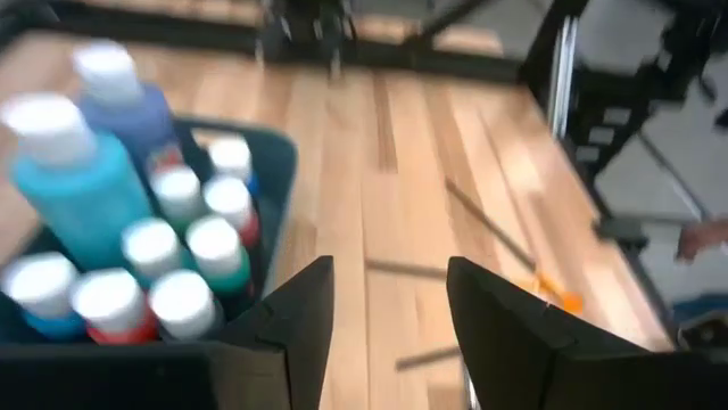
Which is at a greater distance from the camera, the spot at (x=34, y=334) or the spot at (x=698, y=115)? Use a full sentence.
Out of the spot at (x=34, y=334) and the spot at (x=698, y=115), the one further from the camera is the spot at (x=698, y=115).

Check: the spot at (x=126, y=83) nearer than 400 millimetres to camera?
Yep.

What's nearer the camera in this picture, the spot at (x=601, y=136) or the spot at (x=151, y=167)? Use a full sentence.
Looking at the spot at (x=601, y=136) and the spot at (x=151, y=167), the camera sits closer to the spot at (x=151, y=167).

Is the spot at (x=357, y=265) nearer the camera than the spot at (x=473, y=326) is?
Nope.

Not the pixel distance, the real one: how far is the spot at (x=698, y=115) from the spot at (x=357, y=265)? Reply in plain English.
Straight-line distance, the spot at (x=698, y=115) to the spot at (x=357, y=265): 2982 millimetres.

